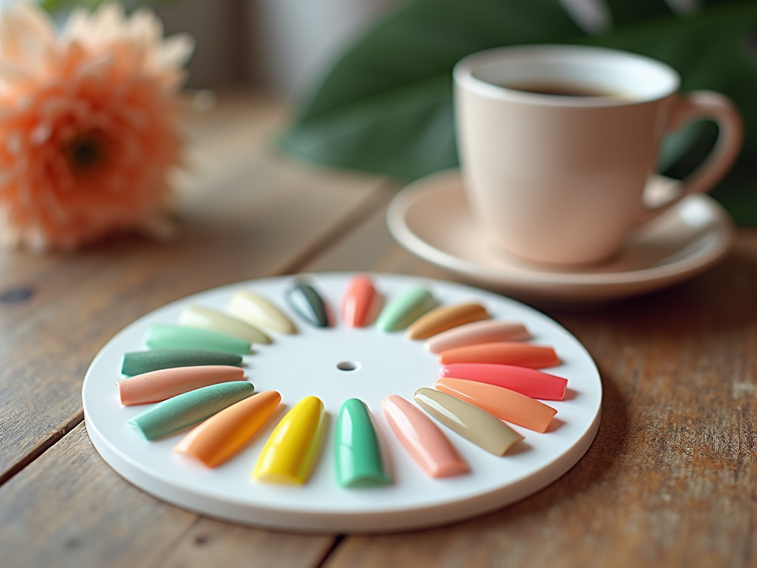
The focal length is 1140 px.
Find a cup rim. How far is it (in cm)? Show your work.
Location: (568, 58)
Edge pixels: (452, 69), (680, 78)
Apparent size = √((680 − 452)² + (78 − 69)²) = 228 px
Actual size ≈ 8.0 cm
Distance = focal length × actual size / apparent size = 1140 × 8.0 / 228 = 40.0 cm
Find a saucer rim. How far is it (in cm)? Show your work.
Location: (549, 277)
Edge pixels: (389, 228), (719, 259)
Apparent size = √((719 − 389)² + (259 − 228)²) = 331 px
Actual size ≈ 11.0 cm
Distance = focal length × actual size / apparent size = 1140 × 11.0 / 331 = 37.9 cm
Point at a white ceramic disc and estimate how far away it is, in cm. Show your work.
Location: (335, 387)
Edge pixels: (89, 421), (596, 417)
Apparent size = √((596 − 89)² + (421 − 417)²) = 507 px
Actual size ≈ 13.3 cm
Distance = focal length × actual size / apparent size = 1140 × 13.3 / 507 = 29.9 cm
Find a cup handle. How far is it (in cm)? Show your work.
Location: (718, 151)
Edge pixels: (641, 224), (721, 95)
Apparent size = √((721 − 641)² + (224 − 95)²) = 152 px
Actual size ≈ 5.3 cm
Distance = focal length × actual size / apparent size = 1140 × 5.3 / 152 = 39.8 cm
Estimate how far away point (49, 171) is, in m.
0.405
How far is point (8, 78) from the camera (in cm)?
38.6
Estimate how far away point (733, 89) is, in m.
0.469
